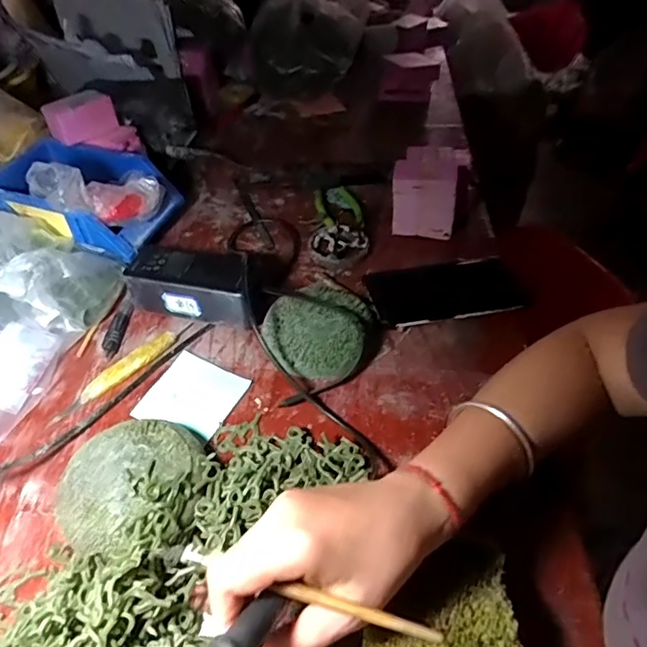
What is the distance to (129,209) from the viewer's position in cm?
56.4

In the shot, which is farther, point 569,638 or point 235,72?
point 235,72

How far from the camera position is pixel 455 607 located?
313 mm

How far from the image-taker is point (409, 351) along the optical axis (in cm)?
50.5

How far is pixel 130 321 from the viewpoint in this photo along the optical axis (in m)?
0.53

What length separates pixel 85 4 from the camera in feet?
2.68

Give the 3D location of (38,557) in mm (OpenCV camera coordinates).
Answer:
(-202, 166, 371)

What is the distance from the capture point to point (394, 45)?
1.05m

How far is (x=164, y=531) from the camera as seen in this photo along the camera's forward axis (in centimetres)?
35.3

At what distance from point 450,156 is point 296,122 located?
0.33m

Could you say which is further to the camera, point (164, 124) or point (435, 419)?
point (164, 124)

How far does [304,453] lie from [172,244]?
33.3cm

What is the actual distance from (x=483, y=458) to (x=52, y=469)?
13.05 inches

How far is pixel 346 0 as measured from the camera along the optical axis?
937 millimetres

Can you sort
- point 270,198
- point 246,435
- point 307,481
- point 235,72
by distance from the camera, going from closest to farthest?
point 307,481 → point 246,435 → point 270,198 → point 235,72

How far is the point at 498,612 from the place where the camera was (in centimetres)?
31.2

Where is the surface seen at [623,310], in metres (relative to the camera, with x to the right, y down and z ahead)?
(0.210, -0.009, 0.367)

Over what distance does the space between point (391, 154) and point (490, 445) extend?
1.711ft

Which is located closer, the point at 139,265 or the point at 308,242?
the point at 139,265

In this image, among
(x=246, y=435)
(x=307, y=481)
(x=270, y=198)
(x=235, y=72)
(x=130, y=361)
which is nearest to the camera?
(x=307, y=481)

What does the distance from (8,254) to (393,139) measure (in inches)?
21.27

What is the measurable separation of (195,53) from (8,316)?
548 millimetres

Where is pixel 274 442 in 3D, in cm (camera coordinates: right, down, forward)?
(-4.0, 9.8, 43.0)
